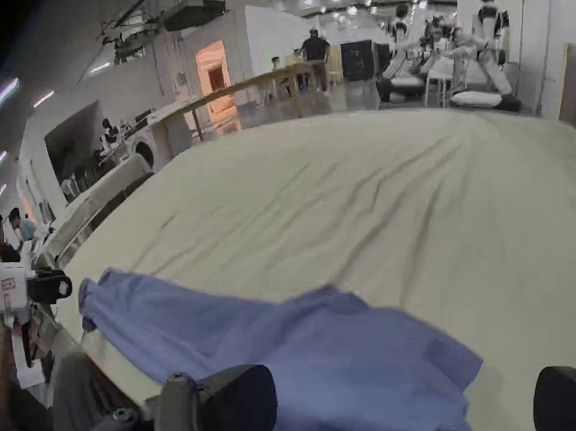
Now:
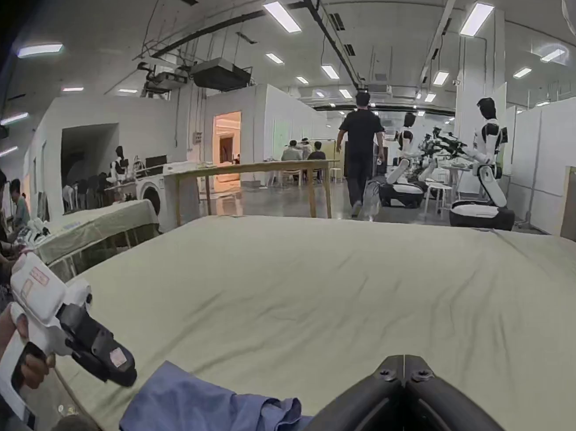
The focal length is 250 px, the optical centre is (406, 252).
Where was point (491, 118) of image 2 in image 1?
[488, 1]
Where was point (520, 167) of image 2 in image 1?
[530, 57]
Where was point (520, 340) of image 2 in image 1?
[450, 218]
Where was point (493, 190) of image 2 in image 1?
[495, 76]
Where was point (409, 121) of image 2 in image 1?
[401, 12]
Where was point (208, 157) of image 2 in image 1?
[197, 93]
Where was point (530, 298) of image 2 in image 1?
[488, 173]
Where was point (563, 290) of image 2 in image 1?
[538, 169]
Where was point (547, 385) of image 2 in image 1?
[464, 275]
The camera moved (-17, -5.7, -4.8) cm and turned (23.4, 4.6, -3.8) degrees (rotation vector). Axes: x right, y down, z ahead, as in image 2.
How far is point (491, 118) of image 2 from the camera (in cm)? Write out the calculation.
Same point in image 1: (488, 1)
Lens distortion: too large to triangulate
Depth ≈ 230.6 cm
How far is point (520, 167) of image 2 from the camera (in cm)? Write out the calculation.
Same point in image 1: (530, 57)
Lens distortion: too large to triangulate
Depth ≈ 343.1 cm
